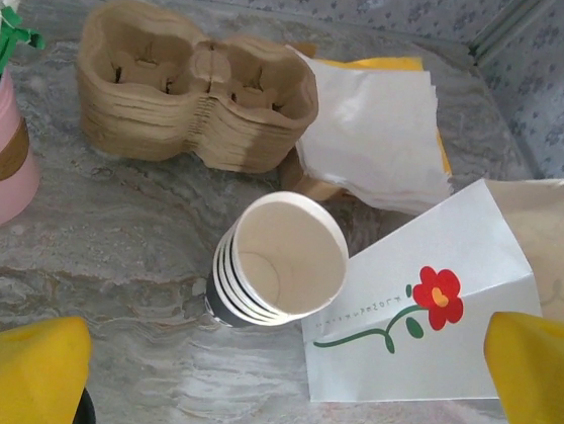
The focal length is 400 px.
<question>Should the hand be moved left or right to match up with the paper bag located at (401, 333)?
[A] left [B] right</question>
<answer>B</answer>
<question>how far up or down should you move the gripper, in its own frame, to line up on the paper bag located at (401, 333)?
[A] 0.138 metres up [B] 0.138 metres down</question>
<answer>B</answer>
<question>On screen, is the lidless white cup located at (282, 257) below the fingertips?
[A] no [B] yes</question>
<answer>A</answer>
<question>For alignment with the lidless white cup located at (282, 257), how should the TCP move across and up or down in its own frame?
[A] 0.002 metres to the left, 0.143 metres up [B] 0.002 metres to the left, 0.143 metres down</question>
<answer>B</answer>
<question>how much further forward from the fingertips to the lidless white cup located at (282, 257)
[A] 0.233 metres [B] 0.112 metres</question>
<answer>A</answer>
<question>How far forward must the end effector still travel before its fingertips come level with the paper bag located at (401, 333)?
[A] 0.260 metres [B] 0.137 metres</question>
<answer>B</answer>
